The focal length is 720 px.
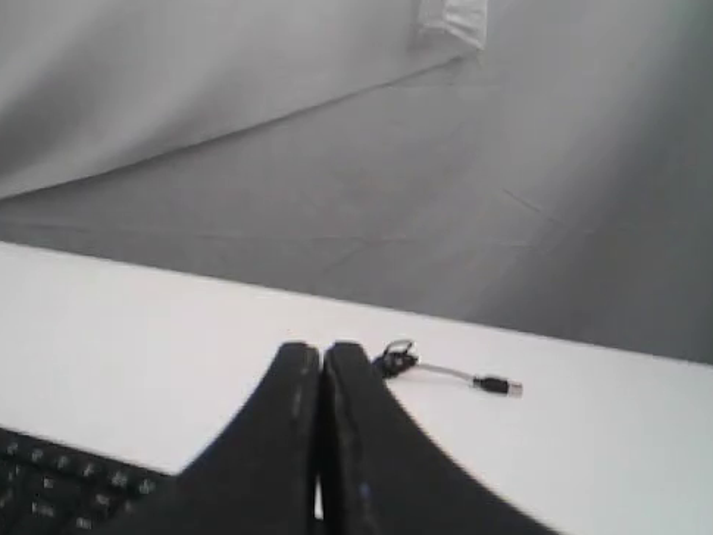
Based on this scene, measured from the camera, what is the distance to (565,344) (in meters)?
0.697

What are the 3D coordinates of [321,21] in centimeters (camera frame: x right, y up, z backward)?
(-4.8, 33.5, -96.9)

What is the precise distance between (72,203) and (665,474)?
0.945 meters

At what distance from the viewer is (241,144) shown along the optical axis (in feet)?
3.484

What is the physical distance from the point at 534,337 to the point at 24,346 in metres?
0.461

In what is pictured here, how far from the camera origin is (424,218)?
1.055 m

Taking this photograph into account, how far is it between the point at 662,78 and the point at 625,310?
1.057 ft

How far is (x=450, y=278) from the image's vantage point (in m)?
1.079

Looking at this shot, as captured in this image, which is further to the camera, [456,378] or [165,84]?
[165,84]

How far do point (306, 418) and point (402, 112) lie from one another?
0.948 m

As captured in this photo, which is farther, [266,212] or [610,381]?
[266,212]

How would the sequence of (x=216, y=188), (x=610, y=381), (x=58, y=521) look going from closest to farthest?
(x=58, y=521) → (x=610, y=381) → (x=216, y=188)

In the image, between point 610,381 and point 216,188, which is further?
point 216,188

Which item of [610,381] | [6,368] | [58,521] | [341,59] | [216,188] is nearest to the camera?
[58,521]

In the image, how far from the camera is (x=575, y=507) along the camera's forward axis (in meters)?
0.500

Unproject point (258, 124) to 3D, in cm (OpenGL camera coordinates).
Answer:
(-14.4, 21.0, -104.4)

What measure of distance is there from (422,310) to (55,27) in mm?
683

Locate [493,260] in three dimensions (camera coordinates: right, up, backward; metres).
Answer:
(0.196, 0.010, -1.057)

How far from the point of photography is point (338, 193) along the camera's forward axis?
3.498 feet

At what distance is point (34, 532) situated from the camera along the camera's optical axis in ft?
1.335

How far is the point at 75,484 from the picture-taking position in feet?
1.448

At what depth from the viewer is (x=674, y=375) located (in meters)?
0.663

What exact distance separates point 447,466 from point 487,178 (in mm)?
966
